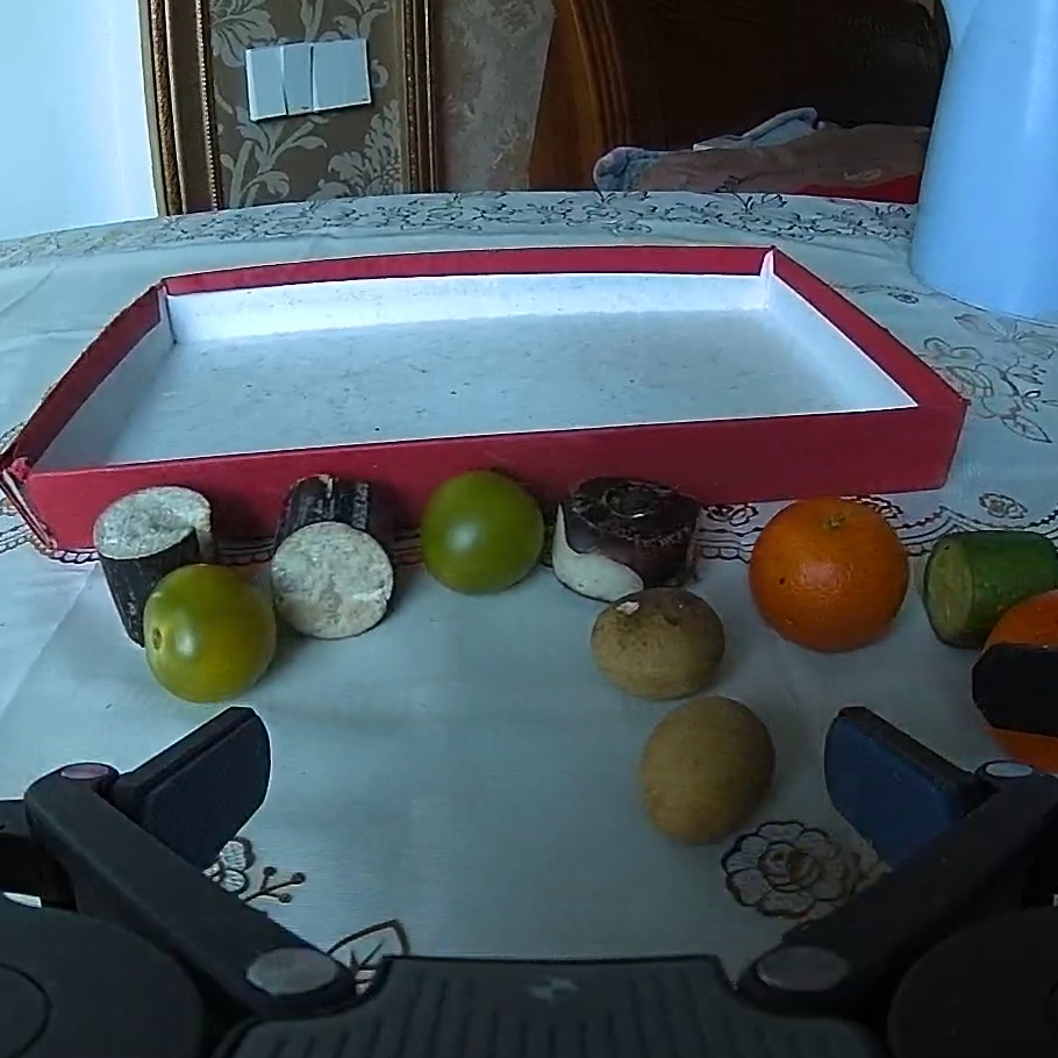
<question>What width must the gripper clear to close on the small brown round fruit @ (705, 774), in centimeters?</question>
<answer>I'd put it at 3 cm.</answer>
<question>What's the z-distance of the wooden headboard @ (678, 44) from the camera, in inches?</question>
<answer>The depth is 53 in.</answer>
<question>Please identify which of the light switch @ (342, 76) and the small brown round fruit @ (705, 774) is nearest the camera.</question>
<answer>The nearer one is the small brown round fruit.</answer>
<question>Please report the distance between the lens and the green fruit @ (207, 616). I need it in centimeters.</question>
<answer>Estimated at 19 cm.</answer>
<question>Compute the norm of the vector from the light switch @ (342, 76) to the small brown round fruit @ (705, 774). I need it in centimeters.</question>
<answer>Straight line: 106 cm.</answer>
